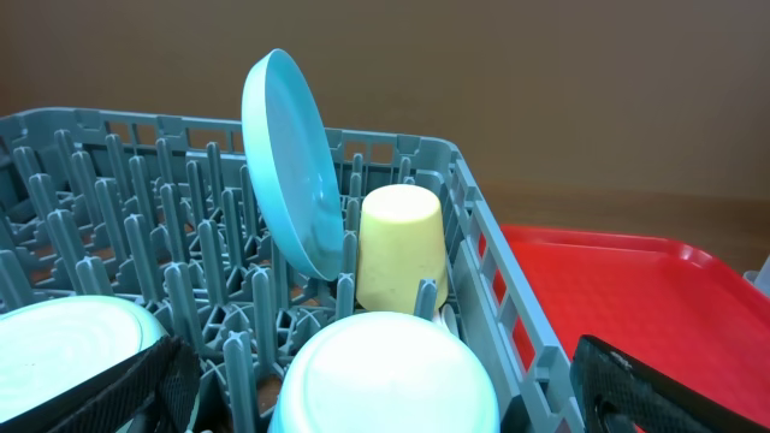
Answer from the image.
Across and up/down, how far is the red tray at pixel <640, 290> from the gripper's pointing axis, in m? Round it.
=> 0.27 m to the right / 0.18 m down
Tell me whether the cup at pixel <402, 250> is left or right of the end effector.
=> Right
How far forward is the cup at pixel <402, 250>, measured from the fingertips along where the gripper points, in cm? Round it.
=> 16 cm
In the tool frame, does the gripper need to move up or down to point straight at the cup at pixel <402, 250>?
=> Down
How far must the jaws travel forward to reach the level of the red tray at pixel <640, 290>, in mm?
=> 264 mm
